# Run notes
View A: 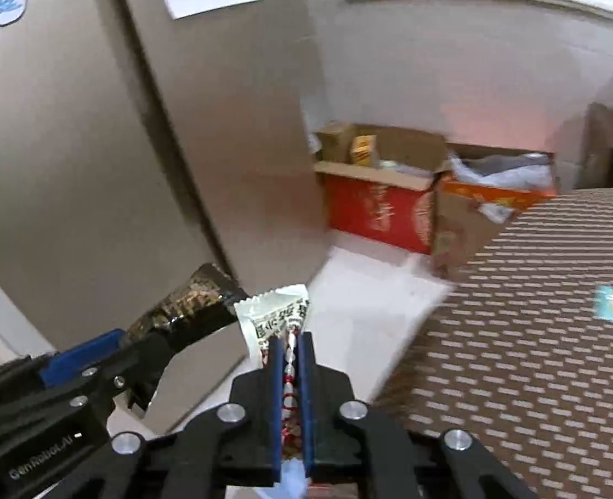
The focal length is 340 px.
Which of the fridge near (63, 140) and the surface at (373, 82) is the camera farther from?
The surface at (373, 82)

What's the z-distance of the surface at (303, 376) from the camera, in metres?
0.096 m

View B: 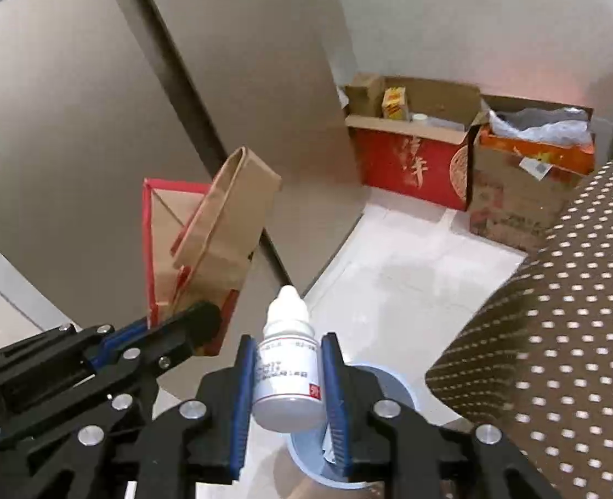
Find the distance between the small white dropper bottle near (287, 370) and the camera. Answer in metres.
0.098 m

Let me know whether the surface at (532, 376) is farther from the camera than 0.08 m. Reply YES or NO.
YES

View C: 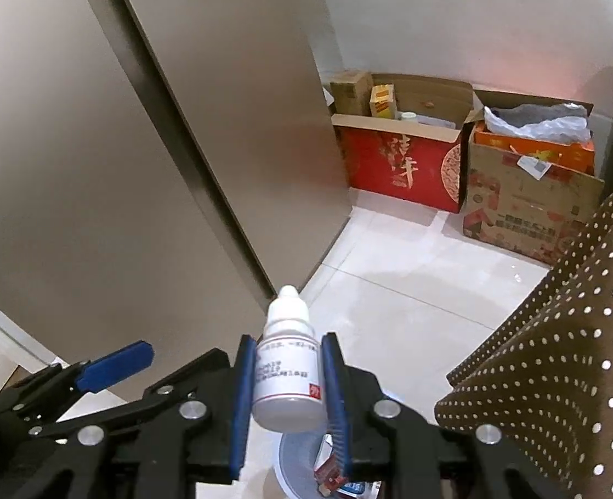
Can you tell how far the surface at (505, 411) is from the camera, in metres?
0.174 m

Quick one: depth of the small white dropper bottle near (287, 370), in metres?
0.098 m

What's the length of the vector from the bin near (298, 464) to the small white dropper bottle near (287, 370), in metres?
0.593 m

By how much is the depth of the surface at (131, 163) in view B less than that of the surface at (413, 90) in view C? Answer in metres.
0.526 m

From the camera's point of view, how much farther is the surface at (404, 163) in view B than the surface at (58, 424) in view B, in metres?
1.063 m

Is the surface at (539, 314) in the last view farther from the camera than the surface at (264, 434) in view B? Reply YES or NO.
NO

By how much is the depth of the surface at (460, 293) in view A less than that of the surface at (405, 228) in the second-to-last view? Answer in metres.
0.934 m

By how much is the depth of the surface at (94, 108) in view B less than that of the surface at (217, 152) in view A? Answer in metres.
0.304 m

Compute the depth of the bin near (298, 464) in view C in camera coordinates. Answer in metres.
0.556 m

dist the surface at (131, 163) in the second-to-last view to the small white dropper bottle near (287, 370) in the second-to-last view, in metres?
0.546 m

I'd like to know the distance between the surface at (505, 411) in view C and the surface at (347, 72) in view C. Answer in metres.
1.168 m

